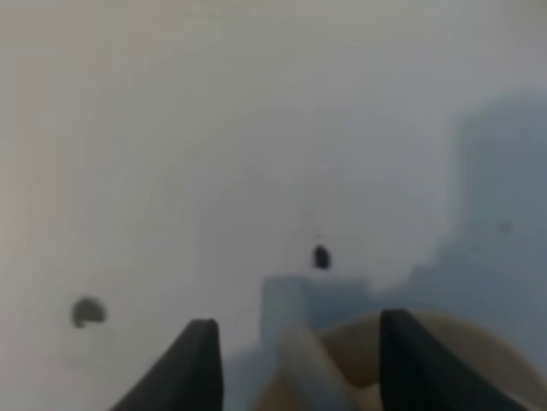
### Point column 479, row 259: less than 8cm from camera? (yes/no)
no

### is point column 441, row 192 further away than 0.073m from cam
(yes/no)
yes

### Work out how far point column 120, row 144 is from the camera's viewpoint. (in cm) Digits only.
15.6

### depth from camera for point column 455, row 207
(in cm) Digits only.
16.8

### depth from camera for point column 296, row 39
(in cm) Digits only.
16.1

